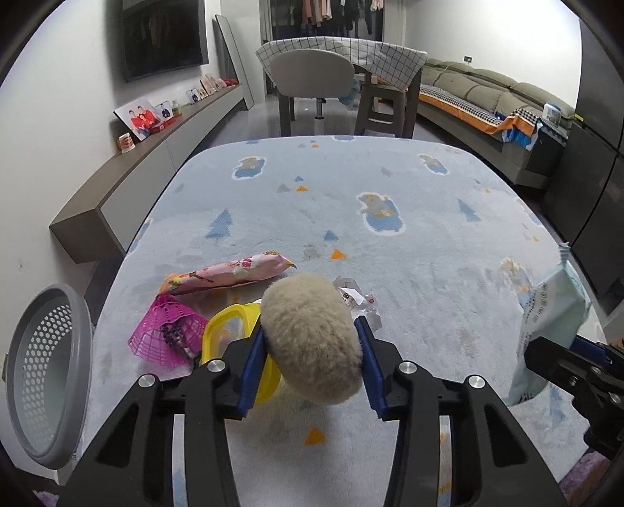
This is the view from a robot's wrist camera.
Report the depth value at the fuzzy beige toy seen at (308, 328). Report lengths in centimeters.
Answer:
9.1 cm
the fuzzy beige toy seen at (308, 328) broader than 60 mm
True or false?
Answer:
False
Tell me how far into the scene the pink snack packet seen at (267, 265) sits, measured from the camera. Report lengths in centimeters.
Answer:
20.3 cm
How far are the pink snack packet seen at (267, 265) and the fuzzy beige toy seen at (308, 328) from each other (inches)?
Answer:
4.8 in
